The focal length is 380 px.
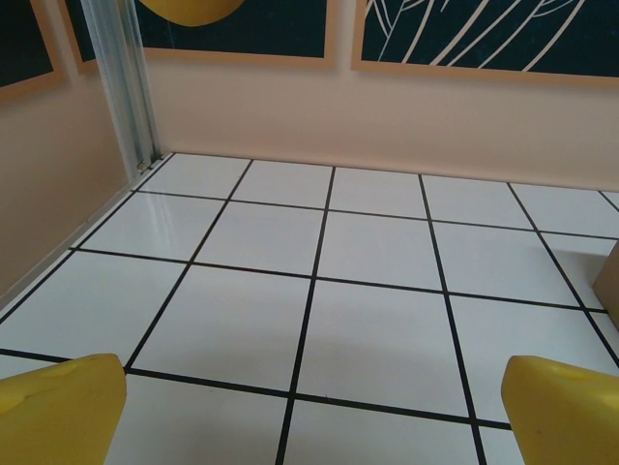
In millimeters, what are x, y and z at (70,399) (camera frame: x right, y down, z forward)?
(-47, 32, 75)

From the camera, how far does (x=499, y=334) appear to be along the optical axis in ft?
0.83

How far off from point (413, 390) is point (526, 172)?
361 mm

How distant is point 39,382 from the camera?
7.5 centimetres

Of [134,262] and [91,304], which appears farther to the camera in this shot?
[134,262]

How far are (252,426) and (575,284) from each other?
0.27m

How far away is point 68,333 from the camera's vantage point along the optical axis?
24.5 centimetres

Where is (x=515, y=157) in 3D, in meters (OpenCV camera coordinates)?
(0.249, -0.093, 0.457)

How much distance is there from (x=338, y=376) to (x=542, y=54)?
0.39 m

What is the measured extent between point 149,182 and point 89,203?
75 millimetres

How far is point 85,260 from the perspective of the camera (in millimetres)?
305

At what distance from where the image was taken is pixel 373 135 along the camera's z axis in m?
0.47

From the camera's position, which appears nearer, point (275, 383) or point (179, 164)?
point (275, 383)

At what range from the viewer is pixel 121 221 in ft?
1.15

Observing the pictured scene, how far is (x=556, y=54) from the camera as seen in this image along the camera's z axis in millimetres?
395

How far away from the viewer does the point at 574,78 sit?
404 millimetres

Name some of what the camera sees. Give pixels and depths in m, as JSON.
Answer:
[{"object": "metal post", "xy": [121, 87], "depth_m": 0.448}, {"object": "box", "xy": [609, 286], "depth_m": 0.276}]

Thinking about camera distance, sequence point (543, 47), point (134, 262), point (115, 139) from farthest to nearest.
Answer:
point (115, 139), point (543, 47), point (134, 262)
